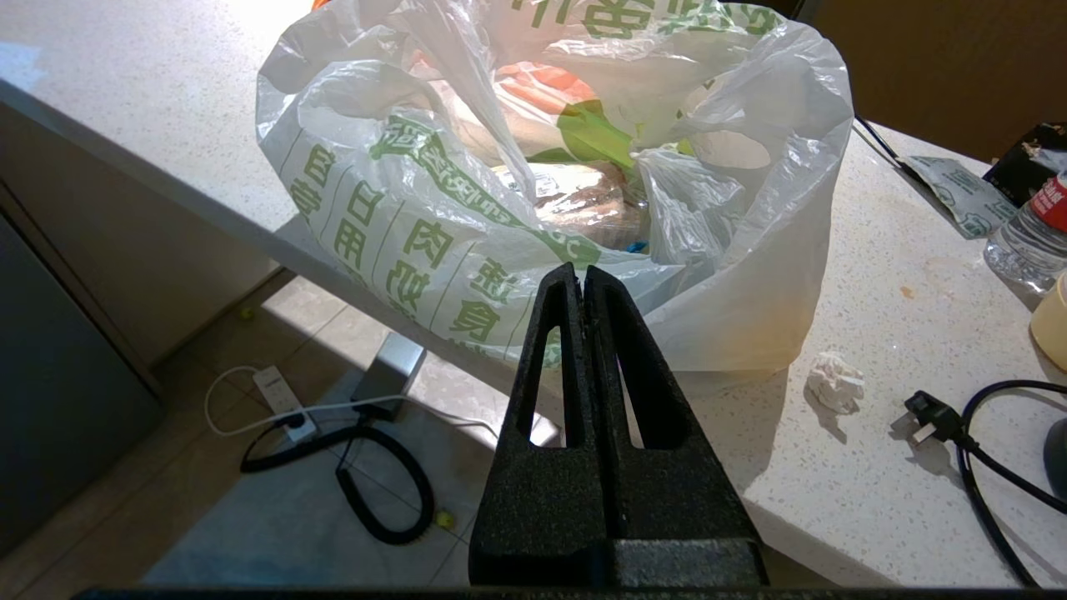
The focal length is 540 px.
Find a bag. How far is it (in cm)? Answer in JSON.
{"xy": [423, 90], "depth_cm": 41.2}
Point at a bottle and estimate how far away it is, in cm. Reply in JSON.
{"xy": [1028, 242], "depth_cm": 52.0}
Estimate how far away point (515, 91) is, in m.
0.55
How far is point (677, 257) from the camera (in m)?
0.35
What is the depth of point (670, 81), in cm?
43.7
